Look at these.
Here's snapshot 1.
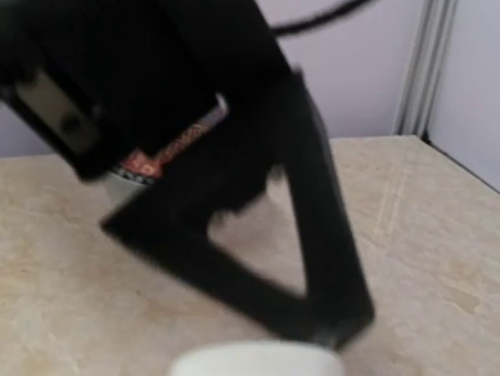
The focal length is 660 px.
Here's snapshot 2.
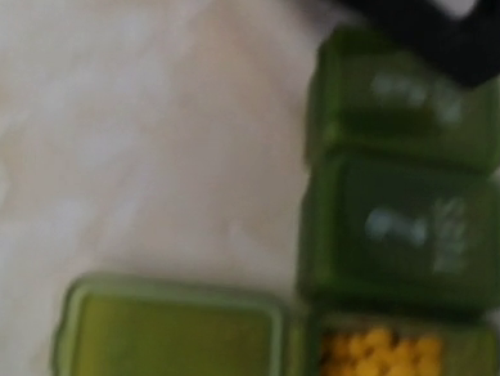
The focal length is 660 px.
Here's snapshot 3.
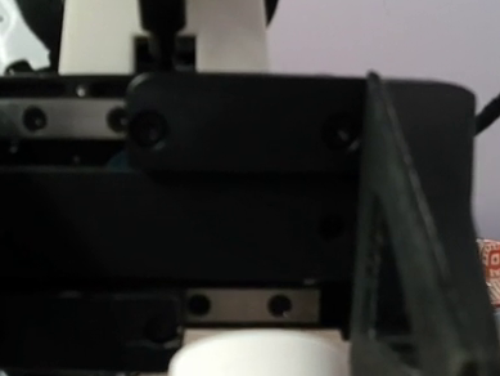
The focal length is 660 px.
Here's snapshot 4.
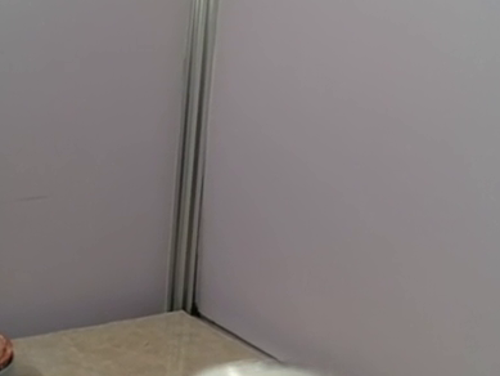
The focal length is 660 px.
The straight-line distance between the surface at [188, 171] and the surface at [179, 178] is two centimetres.
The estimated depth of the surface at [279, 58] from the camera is eighty-eight centimetres.
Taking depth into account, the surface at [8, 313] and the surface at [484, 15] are seventy-one centimetres apart.
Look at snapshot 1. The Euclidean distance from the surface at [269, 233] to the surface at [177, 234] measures forty-two centimetres.
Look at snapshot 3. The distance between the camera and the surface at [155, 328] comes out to fourteen centimetres.
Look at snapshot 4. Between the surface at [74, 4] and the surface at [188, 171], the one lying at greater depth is the surface at [188, 171].
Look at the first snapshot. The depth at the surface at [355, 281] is thirteen centimetres.
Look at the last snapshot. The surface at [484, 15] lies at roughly sixty-four centimetres from the camera.
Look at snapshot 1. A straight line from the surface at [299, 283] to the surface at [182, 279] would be thirty-seven centimetres long.
